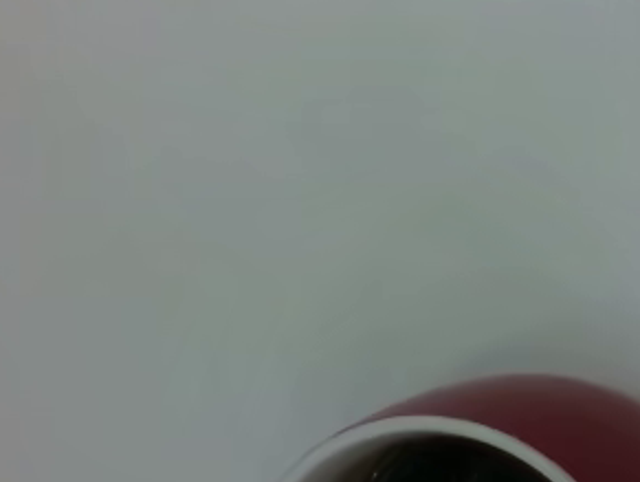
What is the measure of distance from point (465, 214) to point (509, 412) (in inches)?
3.34

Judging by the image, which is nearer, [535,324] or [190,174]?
[535,324]

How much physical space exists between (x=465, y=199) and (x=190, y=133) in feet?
0.273

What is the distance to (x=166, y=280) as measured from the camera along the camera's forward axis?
14.42 inches

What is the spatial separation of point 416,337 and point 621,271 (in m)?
0.053

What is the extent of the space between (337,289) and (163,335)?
0.054 metres

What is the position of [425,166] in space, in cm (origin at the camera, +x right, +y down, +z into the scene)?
(2.6, -1.9, 33.5)

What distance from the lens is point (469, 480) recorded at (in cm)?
30.7

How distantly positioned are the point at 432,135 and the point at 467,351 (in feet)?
0.179

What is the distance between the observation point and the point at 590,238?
31.4 cm

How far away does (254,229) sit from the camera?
0.355 meters

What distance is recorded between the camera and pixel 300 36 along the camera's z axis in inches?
13.95

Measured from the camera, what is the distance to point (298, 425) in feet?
1.128

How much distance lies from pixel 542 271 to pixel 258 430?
0.283ft

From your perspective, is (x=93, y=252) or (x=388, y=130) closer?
(x=388, y=130)

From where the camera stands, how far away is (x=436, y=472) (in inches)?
12.07

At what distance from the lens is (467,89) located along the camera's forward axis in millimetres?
332

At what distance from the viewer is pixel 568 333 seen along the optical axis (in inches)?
12.37

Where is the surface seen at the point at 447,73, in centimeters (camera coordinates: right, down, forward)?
(3.2, -4.2, 33.4)

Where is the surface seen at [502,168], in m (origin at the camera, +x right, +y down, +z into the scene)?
(0.044, -0.018, 0.326)

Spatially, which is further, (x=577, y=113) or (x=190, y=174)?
(x=190, y=174)
